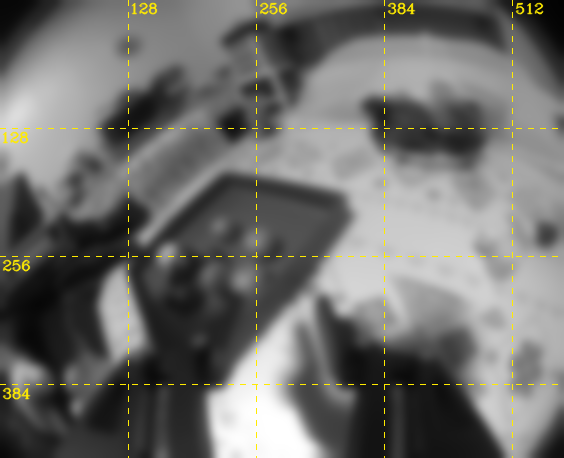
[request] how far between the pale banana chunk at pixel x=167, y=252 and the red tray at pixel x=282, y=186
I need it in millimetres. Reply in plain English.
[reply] I'd say 178 mm.
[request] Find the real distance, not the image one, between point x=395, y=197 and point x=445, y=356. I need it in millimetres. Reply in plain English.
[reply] About 179 mm.
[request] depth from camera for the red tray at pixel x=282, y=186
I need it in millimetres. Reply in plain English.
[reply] I'd estimate 266 mm.
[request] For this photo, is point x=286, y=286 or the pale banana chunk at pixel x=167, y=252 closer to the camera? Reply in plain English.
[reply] Going with point x=286, y=286.
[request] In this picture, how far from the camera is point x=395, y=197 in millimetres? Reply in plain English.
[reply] 222 mm or so.
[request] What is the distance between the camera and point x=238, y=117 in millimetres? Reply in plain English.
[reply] Roughly 1433 mm from the viewpoint.
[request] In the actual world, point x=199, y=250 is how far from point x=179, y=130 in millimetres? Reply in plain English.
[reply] approx 565 mm
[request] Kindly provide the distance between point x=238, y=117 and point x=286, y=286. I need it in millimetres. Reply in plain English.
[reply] Close to 1634 mm.
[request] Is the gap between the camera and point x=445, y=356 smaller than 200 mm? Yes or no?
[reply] Yes
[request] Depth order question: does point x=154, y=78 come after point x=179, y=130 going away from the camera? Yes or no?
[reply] Yes
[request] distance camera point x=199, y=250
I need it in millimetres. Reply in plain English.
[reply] That's 283 mm.
